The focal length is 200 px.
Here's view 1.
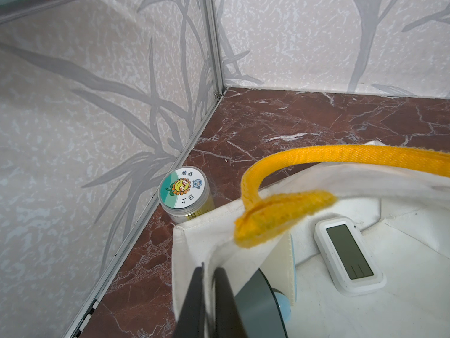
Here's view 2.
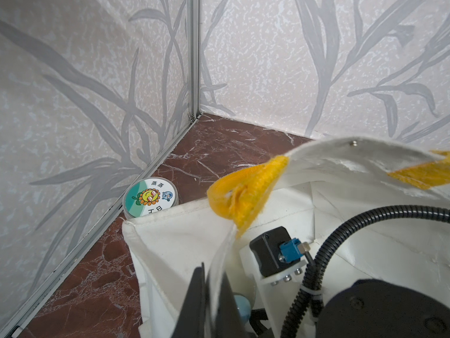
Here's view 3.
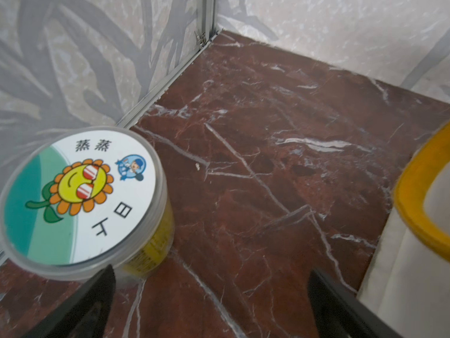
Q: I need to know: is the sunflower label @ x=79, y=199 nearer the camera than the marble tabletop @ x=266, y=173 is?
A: Yes
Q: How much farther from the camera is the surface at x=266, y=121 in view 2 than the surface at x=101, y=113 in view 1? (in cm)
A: 34.1 cm
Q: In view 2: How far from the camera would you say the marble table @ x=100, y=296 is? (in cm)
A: 27.4 cm
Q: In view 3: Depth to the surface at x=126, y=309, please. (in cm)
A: 14.6 cm
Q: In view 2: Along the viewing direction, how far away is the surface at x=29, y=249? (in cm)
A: 28.4 cm
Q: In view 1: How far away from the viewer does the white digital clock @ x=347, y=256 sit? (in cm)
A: 28.0 cm
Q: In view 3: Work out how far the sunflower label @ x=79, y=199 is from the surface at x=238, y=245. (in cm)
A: 13.2 cm
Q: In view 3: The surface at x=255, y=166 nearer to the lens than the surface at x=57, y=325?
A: No
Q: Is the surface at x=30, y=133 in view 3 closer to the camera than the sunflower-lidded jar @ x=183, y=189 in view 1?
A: Yes
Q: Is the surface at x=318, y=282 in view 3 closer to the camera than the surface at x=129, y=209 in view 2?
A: Yes
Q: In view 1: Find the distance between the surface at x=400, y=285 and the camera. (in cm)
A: 26.2 cm
